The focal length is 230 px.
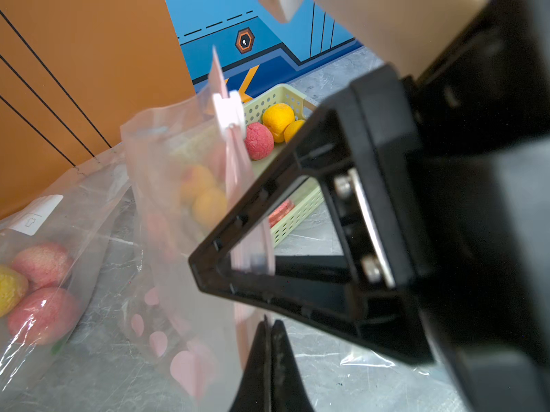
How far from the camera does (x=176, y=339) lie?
313 millimetres

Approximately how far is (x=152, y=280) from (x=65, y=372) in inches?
5.42

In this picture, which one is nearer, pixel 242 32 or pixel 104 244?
pixel 104 244

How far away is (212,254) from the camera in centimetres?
8.6

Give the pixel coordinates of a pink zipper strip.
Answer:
[235, 171]

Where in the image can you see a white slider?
[230, 107]

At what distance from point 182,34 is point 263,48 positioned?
0.183 metres

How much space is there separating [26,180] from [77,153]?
9.5 cm

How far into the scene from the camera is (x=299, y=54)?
58.7cm

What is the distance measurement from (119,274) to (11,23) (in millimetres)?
344

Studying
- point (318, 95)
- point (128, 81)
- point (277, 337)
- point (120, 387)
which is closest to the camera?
point (277, 337)

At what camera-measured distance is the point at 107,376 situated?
295 millimetres

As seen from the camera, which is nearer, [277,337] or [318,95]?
[277,337]

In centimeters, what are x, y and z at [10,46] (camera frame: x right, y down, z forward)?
(-35.8, -20.2, 30.4)

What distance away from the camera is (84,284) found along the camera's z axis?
1.161 ft

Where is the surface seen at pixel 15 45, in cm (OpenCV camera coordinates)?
(-35.2, -20.5, 30.6)

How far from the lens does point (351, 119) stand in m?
0.050

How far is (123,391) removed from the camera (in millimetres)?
287

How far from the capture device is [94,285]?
35.3cm

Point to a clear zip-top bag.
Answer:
(178, 149)
